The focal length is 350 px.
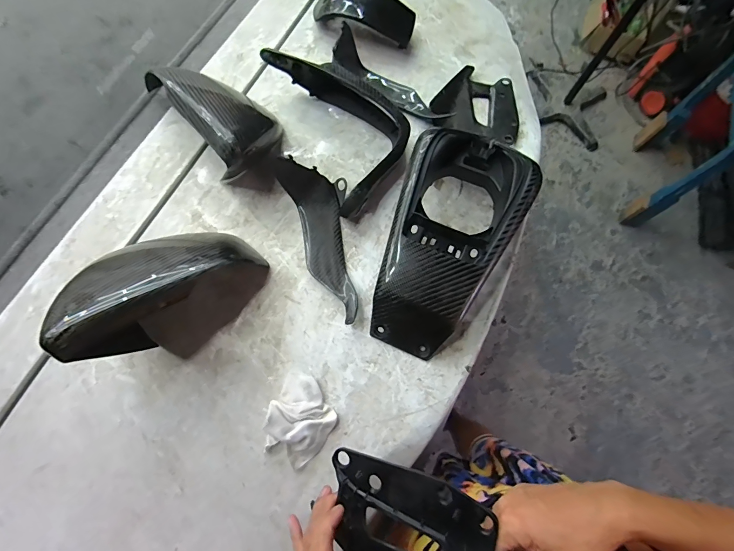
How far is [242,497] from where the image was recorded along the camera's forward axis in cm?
45.0

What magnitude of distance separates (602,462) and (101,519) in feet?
5.112

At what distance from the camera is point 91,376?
448 mm

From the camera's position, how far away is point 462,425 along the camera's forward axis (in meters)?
1.124

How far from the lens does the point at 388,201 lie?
1.806ft

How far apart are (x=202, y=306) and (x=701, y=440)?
1.874 meters

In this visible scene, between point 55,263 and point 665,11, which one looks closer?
point 55,263

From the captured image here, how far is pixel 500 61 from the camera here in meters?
0.739

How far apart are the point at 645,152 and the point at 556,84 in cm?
60.6

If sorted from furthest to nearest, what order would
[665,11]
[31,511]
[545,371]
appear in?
[665,11]
[545,371]
[31,511]

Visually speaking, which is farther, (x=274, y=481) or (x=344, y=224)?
(x=344, y=224)

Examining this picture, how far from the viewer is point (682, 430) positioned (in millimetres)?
1394

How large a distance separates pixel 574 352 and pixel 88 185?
1.674 m

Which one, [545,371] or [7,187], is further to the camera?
[545,371]

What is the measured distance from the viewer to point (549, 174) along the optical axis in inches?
74.34

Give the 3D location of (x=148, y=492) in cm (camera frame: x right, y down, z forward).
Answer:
(-27.6, 27.4, 44.7)

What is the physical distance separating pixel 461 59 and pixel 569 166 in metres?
1.429

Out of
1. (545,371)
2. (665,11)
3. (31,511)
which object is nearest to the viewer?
(31,511)

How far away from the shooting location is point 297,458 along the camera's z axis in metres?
0.446

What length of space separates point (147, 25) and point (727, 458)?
218.2 cm

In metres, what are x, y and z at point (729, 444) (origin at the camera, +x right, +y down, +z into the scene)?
(1.404, 0.653, 1.371)

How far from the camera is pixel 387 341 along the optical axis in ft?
1.585

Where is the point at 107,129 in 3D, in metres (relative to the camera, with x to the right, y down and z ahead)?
(-0.380, -0.213, 0.518)
